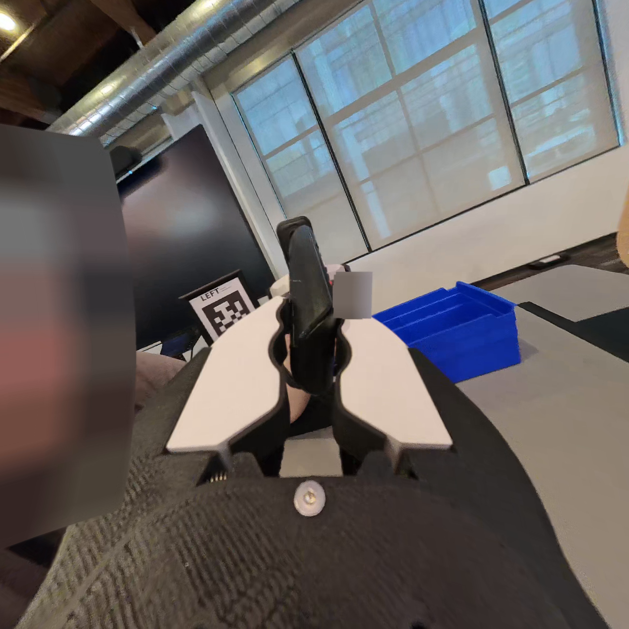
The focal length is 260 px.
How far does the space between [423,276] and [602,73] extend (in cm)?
211.2

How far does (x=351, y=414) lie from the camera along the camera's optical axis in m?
0.071

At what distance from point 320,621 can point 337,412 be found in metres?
0.040

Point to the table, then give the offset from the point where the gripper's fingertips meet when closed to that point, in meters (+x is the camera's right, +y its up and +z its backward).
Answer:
(561, 391), offset (0.322, -0.107, -0.197)

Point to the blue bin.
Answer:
(456,326)

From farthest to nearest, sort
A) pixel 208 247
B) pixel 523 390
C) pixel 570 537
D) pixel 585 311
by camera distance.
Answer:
pixel 208 247
pixel 585 311
pixel 523 390
pixel 570 537

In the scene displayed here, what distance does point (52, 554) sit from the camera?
278mm

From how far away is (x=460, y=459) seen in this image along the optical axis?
0.060 meters

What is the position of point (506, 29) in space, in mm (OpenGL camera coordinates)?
(1615, 2397, -2218)

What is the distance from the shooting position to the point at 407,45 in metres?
2.358

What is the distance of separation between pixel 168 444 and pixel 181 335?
6.425ft

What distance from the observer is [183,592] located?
4.0 centimetres

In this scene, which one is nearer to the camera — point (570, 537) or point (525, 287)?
point (570, 537)

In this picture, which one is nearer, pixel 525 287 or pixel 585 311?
pixel 585 311

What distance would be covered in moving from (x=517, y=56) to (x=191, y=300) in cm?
333.3

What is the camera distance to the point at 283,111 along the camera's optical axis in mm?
2670

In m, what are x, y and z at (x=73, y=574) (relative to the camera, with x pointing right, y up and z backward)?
(-0.040, -0.044, -0.044)

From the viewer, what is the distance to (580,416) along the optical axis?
0.991 feet

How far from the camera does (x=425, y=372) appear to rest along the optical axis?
0.274ft
